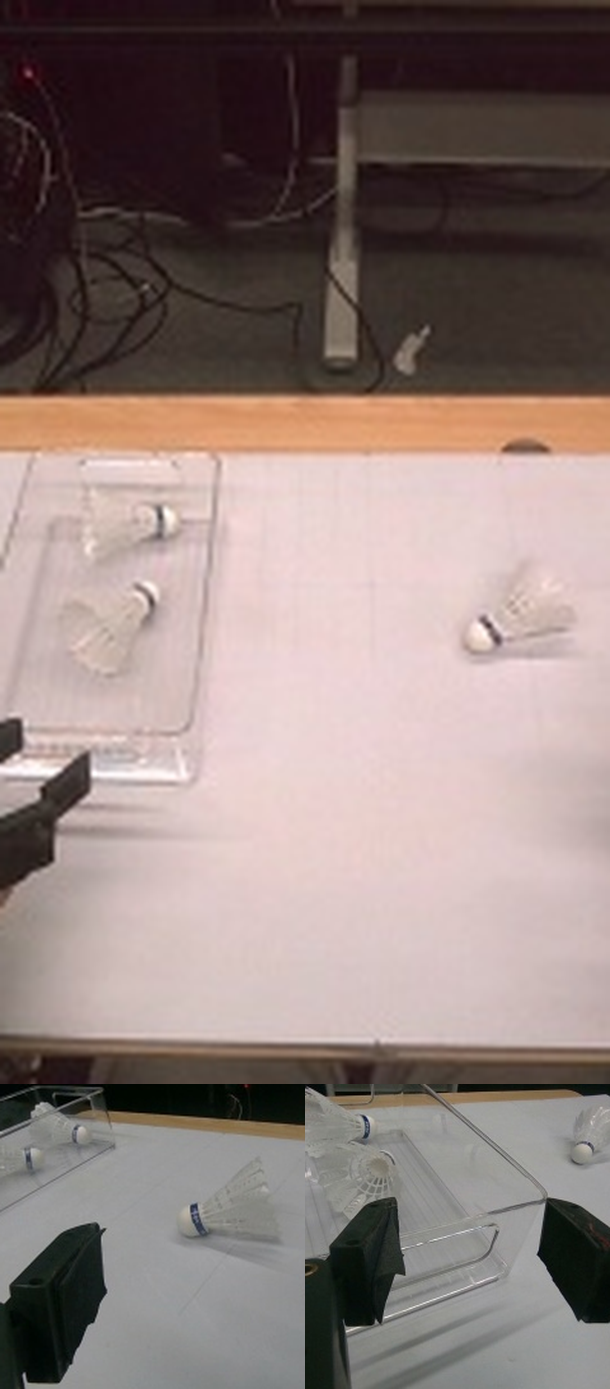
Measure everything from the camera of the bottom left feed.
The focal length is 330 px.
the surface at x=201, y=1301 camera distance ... 21.7cm
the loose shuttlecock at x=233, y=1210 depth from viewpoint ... 23.8cm
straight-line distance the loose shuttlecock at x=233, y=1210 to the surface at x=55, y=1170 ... 25.0cm
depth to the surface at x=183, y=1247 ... 26.5cm
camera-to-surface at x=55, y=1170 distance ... 40.8cm
